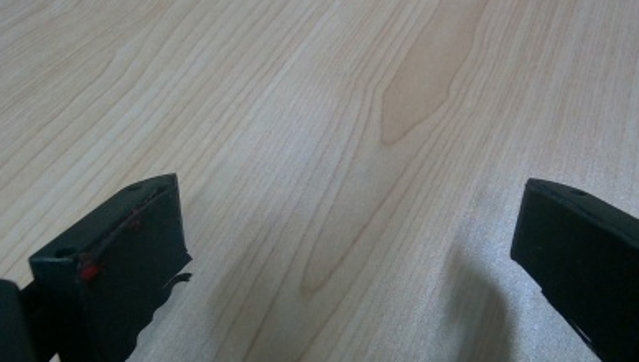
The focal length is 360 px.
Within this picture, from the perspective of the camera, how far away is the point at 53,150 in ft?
0.447

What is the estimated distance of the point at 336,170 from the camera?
0.408ft

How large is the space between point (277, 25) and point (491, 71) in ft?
0.312

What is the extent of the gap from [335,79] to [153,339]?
11.1 centimetres

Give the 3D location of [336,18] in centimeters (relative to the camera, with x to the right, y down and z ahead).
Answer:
(0.8, -7.5, 16.4)

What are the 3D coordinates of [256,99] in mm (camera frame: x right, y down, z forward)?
(-26, -33, 143)

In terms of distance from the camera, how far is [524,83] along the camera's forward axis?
0.457ft

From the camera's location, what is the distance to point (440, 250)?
0.109 m

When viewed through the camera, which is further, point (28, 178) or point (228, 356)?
point (28, 178)

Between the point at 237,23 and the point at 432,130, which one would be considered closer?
the point at 432,130

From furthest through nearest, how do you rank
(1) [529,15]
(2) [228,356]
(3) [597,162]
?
(1) [529,15] → (3) [597,162] → (2) [228,356]

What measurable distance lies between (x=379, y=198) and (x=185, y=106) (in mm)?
86

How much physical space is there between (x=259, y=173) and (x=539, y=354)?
98 mm

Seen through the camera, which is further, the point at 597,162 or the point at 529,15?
the point at 529,15

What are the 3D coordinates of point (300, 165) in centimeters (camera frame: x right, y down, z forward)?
(-0.7, -0.6, 12.6)

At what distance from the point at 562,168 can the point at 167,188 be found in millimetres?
123

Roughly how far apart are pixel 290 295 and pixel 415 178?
0.056 metres

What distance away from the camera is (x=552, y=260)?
77 millimetres

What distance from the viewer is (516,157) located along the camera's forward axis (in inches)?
4.86

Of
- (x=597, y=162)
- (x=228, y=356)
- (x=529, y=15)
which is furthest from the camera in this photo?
(x=529, y=15)

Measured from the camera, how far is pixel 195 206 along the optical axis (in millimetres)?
121

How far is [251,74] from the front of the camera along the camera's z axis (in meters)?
0.149

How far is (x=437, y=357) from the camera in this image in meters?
0.095
